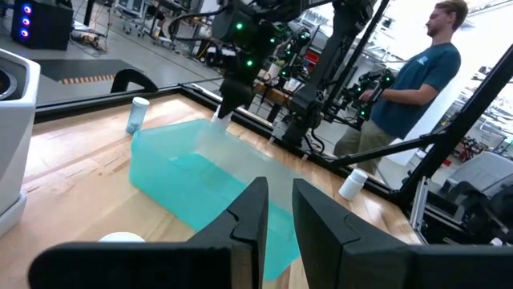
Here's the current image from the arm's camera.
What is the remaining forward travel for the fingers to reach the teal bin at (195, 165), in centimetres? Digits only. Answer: 32.5
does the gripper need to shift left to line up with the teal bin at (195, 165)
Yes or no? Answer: Yes
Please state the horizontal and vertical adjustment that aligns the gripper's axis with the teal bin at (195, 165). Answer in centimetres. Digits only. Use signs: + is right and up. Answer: [-12.4, -13.4]
